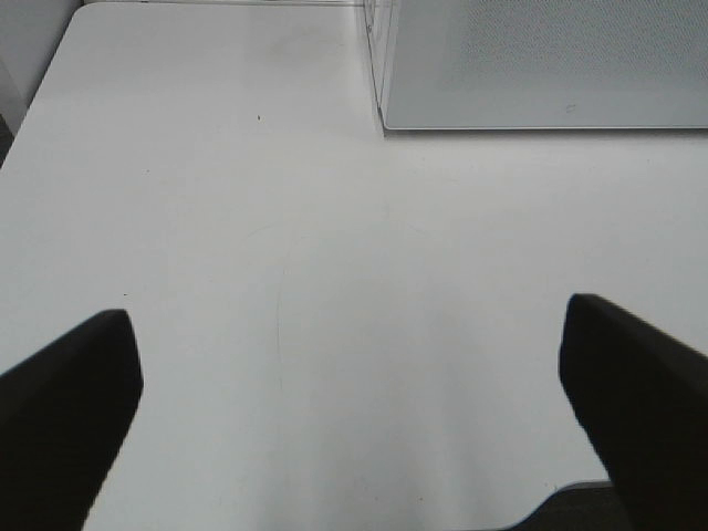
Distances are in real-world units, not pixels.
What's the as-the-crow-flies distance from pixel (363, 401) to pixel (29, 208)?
Roughly 32.1 centimeters.
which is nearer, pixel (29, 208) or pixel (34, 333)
Looks like pixel (34, 333).
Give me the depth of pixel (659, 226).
Roughly 47.6 centimeters from the viewpoint.
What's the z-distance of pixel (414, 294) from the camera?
It's about 42.1 centimeters away.
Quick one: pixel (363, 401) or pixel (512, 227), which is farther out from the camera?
I'd go with pixel (512, 227).
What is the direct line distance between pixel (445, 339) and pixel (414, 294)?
Best guess: 4.3 centimeters.
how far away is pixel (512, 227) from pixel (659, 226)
Roughly 12.8 centimeters in a straight line.
